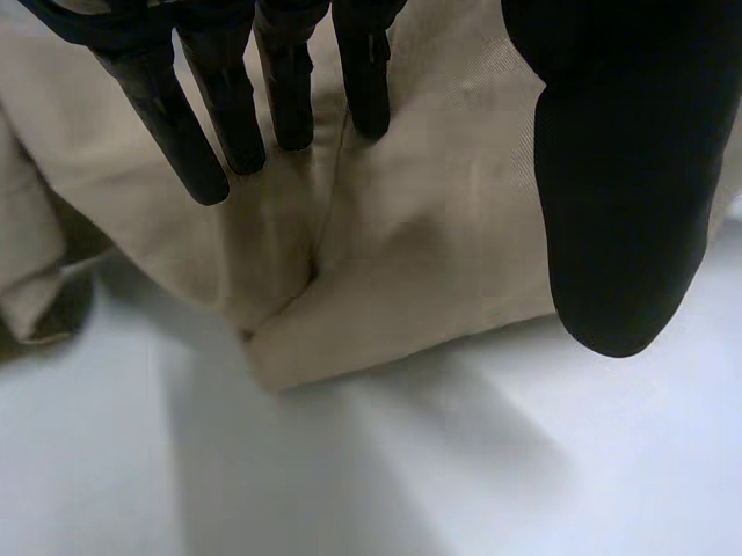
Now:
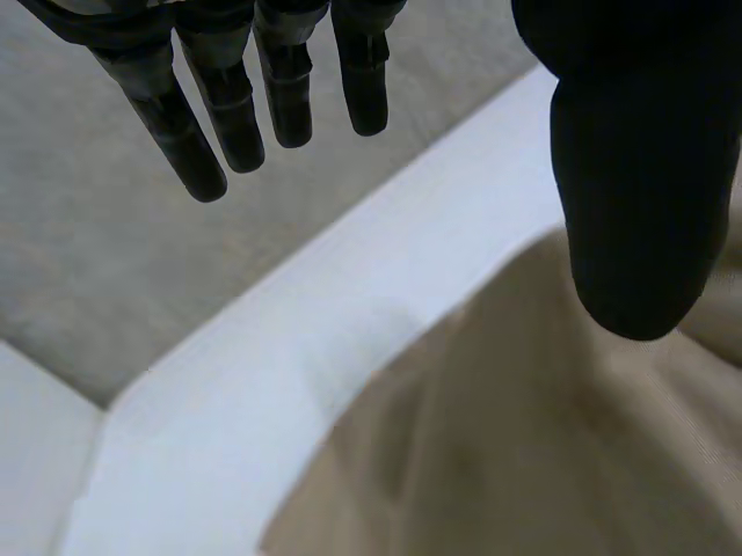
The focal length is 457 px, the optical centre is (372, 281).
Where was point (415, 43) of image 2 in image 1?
out of view
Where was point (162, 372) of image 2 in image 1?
out of view
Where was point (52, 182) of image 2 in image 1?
out of view
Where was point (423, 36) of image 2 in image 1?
out of view
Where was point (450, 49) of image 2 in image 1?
out of view
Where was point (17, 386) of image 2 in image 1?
out of view
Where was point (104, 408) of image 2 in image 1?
out of view
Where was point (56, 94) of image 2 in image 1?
out of view
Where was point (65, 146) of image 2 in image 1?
out of view
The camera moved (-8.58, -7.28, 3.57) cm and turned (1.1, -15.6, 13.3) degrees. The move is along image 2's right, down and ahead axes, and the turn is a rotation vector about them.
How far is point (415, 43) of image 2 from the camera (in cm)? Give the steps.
Match in image 1: out of view, so can't triangulate
Depth ≈ 57.2 cm
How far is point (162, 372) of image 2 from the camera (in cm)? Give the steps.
Match in image 1: out of view, so can't triangulate
Depth ≈ 56.4 cm
